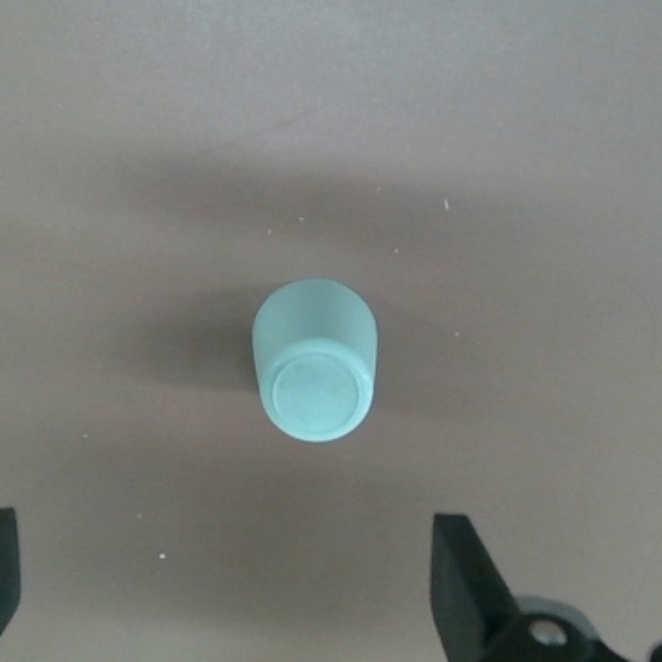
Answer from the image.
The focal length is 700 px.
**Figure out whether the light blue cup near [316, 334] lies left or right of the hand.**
right

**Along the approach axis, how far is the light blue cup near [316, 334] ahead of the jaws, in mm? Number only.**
195

